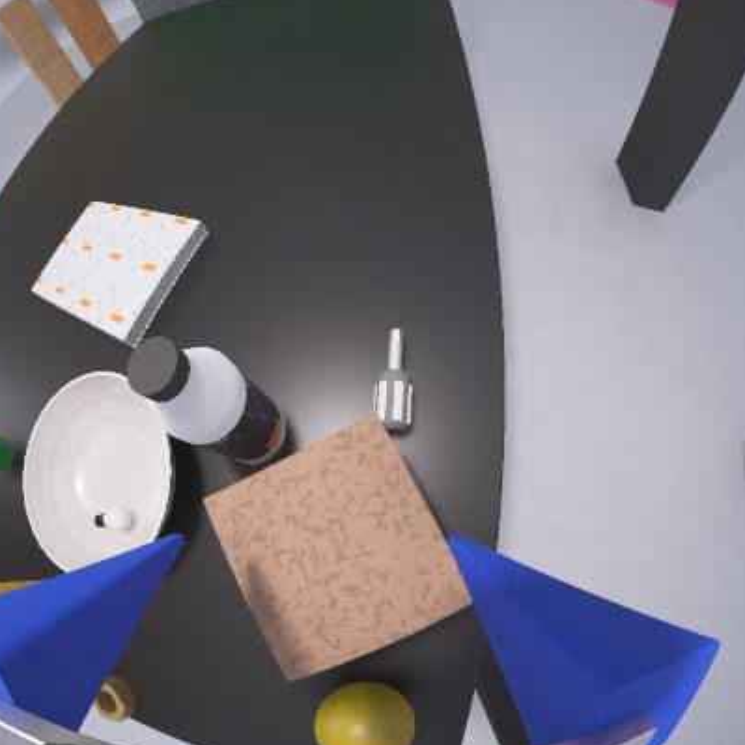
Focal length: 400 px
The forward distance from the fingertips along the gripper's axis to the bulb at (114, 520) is 0.13 metres.
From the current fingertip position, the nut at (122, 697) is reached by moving 0.18 metres to the left, 0.22 metres down and 0.08 metres forward.
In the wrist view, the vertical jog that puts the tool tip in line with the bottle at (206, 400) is 0.05 metres up.
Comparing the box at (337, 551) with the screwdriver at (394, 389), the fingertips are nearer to the box.
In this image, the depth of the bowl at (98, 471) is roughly 0.32 metres.
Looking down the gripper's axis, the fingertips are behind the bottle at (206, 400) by 0.06 metres.
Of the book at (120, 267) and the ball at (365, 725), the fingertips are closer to the ball.
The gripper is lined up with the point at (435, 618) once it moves 0.06 metres to the right and 0.06 metres down.
